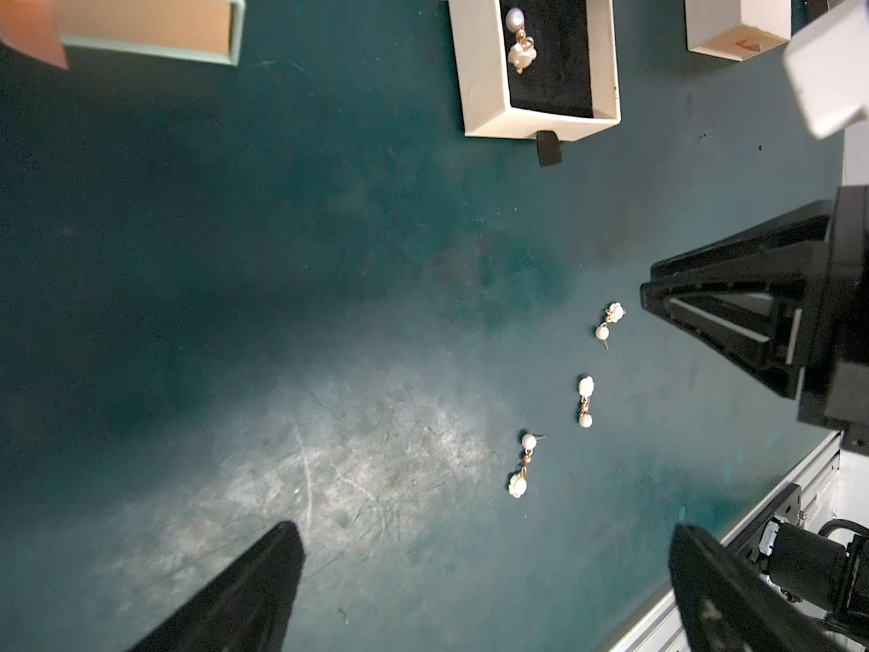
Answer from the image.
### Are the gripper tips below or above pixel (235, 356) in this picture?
In the picture, the gripper tips are below pixel (235, 356).

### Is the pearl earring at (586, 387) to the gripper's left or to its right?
For the pearl earring at (586, 387), it's right.

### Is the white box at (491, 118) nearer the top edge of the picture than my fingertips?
Yes.

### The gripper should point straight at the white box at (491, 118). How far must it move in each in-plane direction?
Needs 0.0 inches to the right and 3.6 inches up to point at the white box at (491, 118).

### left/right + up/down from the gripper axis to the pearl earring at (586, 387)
To center the pearl earring at (586, 387) on the tool axis, the gripper moves 2.3 inches to the right and 1.8 inches down.

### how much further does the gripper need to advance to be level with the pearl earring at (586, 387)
5.3 inches from the fingertips.

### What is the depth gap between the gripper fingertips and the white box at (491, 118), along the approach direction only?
4.6 inches in the pointing direction.

